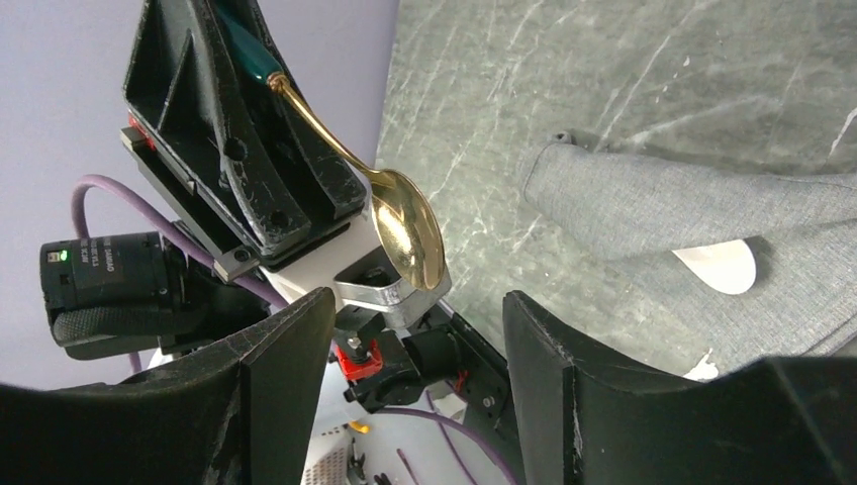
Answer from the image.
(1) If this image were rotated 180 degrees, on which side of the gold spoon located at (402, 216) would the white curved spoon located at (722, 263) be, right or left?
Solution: Left
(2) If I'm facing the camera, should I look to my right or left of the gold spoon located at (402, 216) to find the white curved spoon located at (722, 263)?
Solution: Left
